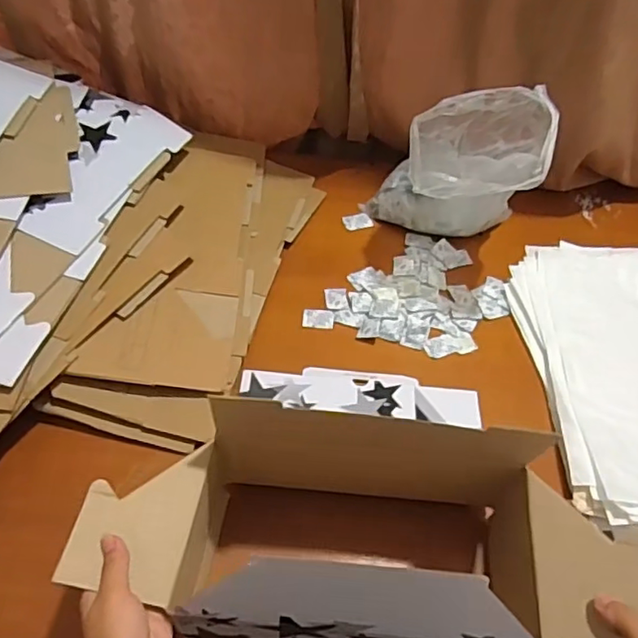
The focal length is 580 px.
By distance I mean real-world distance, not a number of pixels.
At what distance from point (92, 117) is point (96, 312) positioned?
0.31 meters

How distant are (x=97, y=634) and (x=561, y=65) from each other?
77.8 cm

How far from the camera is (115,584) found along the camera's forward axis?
40.8cm

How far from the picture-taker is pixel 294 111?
2.950 feet

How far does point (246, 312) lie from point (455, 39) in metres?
0.47

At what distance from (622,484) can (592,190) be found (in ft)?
1.90

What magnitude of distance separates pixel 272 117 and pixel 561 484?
2.168ft

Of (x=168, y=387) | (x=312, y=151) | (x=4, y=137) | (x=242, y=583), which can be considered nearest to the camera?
(x=242, y=583)

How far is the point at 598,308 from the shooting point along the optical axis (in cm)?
76.7

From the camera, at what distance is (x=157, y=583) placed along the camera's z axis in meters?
0.44

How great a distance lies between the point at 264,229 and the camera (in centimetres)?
82.3

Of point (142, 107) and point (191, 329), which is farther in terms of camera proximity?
point (142, 107)

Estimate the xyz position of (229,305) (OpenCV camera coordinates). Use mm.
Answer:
(-113, -17, 735)

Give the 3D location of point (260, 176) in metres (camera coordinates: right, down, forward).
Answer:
(-0.088, -0.214, 0.881)

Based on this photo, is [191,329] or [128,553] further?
[191,329]

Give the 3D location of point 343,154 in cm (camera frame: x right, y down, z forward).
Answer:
(4.4, -29.4, 104.3)

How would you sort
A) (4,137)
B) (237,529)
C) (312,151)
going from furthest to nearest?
(312,151) > (4,137) > (237,529)

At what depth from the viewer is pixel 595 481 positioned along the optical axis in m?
0.61

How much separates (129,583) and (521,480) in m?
0.34

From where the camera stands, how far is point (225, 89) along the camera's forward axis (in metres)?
0.87

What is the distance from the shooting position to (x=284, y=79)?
2.809ft

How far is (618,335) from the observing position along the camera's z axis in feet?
2.46

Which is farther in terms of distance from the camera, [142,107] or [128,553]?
[142,107]
